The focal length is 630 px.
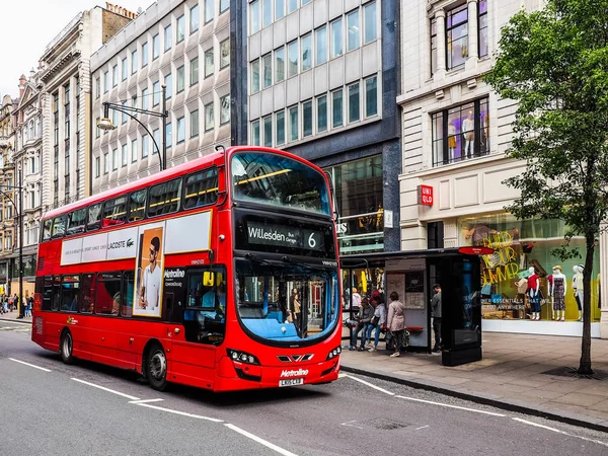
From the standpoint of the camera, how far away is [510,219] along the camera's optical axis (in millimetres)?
20438

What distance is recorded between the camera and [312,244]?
10703 mm

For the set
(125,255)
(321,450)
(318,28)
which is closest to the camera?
(321,450)

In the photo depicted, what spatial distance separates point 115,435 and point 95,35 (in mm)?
48806

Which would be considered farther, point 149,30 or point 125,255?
point 149,30

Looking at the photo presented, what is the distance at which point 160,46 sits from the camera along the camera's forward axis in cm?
3991

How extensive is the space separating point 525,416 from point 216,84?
92.0 ft

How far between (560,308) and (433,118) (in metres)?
8.07

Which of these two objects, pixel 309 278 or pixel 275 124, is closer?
pixel 309 278

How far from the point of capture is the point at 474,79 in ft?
69.4

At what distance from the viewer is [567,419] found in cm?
890

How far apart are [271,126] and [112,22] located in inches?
1150

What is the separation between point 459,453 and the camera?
23.4 feet

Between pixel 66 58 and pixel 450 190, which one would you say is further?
pixel 66 58

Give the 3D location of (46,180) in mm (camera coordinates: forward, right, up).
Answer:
(57000, -23242, 4247)

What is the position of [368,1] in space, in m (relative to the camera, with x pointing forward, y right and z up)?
(25.14, 2.56, 9.00)

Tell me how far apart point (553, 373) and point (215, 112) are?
25.2m

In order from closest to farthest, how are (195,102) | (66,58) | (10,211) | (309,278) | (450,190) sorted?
(309,278) → (450,190) → (195,102) → (66,58) → (10,211)

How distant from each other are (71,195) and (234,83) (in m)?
25.0

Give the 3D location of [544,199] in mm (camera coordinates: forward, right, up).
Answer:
(12336, 4694, 563)

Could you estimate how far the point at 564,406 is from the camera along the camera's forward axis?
9.61 metres

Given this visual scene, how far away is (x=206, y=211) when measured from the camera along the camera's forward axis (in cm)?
1023

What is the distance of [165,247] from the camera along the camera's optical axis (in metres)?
11.3
